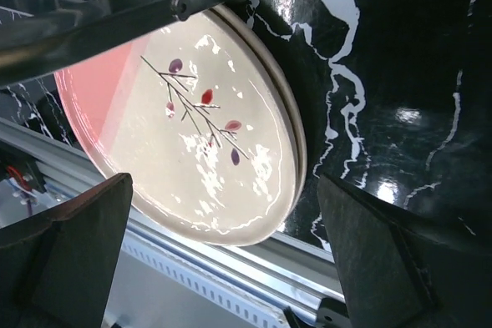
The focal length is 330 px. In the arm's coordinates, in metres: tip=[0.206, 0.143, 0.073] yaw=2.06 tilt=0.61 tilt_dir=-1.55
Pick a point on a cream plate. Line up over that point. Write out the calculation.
Cream plate: pixel (179, 109)
Where the gripper would land: (273, 128)
Gap right in the picture ≈ -0.069 m
Gap up in the picture ≈ -0.009 m (as if seen from straight overhead; perspective puts the point's pixel above the landing spot)
Picture right, in the arm's axes = (cos(yaw), sin(yaw)) = (cos(2.06), sin(2.06)) = (-0.470, 0.883)
Picture up, in the arm's axes = (-sin(yaw), cos(yaw)) = (-0.883, -0.470)
Move = gap right × picture right + gap up × picture up = -0.069 × (-0.470, 0.883) + (-0.009) × (-0.883, -0.470) = (0.040, -0.057) m
Target = tip + move = (0.206, 0.143) + (0.040, -0.057) = (0.246, 0.086) m
Length of the move = √(0.040² + (-0.057)²) = 0.070 m
Lined up already (within 0.02 m)? 0.070 ≥ 0.02, so no
